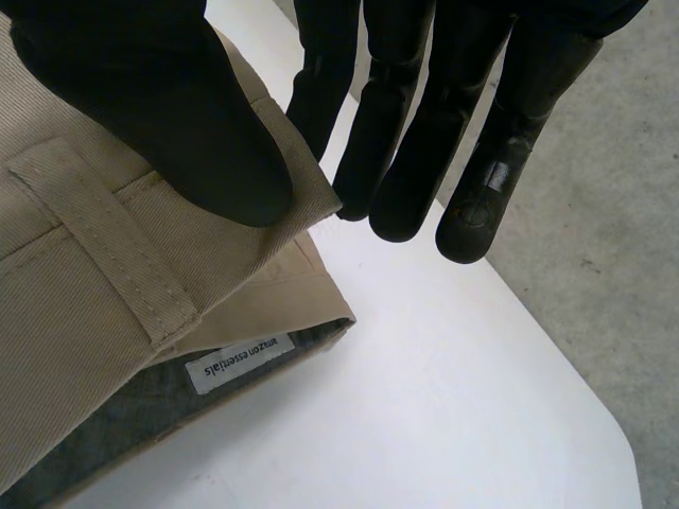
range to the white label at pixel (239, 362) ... 0.23 meters
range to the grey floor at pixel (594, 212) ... 0.56 meters
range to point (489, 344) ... 0.46 meters
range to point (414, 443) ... 0.28 meters
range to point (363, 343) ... 0.31 meters
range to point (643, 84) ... 0.51 meters
